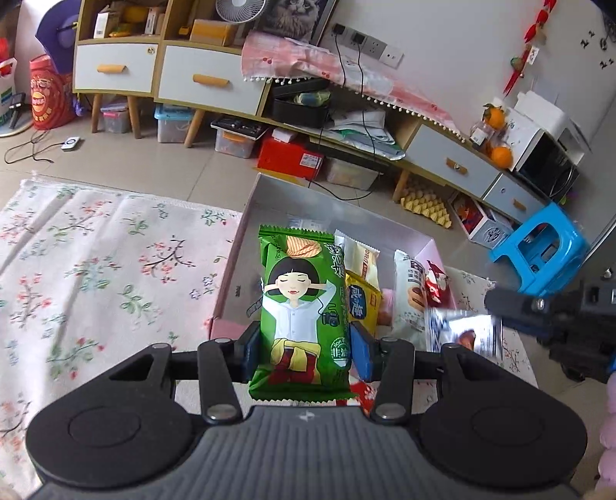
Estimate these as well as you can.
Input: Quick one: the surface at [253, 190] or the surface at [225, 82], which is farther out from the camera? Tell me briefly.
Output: the surface at [225, 82]
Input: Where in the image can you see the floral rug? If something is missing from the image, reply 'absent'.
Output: [96, 269]
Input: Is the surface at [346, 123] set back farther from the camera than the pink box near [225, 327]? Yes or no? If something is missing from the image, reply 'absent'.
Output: Yes.
